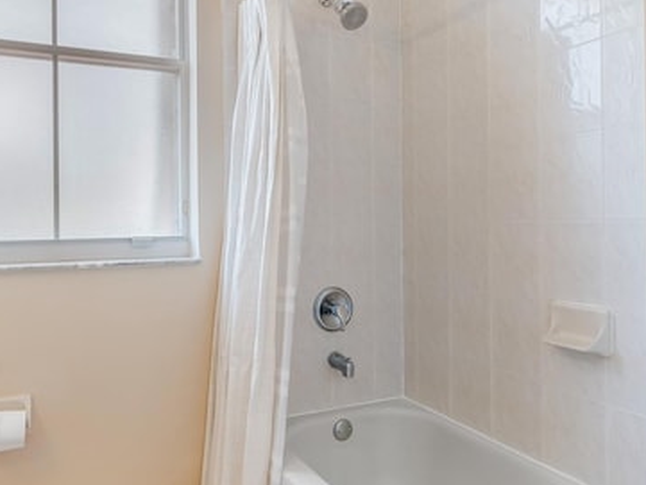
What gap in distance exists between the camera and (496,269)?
168cm

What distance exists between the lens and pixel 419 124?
195 cm

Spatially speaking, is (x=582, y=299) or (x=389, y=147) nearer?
(x=582, y=299)

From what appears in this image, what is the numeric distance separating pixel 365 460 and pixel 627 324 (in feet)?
3.43

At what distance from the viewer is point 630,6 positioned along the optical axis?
1.26 meters

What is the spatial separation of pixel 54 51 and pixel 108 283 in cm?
77

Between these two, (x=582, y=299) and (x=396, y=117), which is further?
(x=396, y=117)

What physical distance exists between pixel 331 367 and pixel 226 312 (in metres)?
0.56

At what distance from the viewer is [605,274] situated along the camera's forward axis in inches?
54.0

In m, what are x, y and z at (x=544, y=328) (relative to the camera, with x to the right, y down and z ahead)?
(0.64, 0.25, 1.53)

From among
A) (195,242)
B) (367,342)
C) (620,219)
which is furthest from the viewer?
(367,342)

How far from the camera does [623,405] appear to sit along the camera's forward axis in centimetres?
135

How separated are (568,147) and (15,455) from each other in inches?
72.5

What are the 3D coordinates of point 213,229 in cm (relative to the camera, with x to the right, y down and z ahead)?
(-38, -4, 167)

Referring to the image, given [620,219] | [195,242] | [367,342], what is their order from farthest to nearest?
[367,342]
[195,242]
[620,219]

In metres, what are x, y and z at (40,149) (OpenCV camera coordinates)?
(-0.90, -0.29, 1.47)

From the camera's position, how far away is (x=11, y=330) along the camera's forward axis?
1.39 meters

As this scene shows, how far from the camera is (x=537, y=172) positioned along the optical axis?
153 cm

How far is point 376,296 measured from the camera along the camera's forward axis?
2020mm

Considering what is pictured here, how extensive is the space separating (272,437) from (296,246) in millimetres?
545

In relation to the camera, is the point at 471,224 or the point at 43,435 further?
the point at 471,224

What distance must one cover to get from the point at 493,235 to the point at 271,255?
761 millimetres

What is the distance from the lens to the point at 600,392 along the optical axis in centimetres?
141
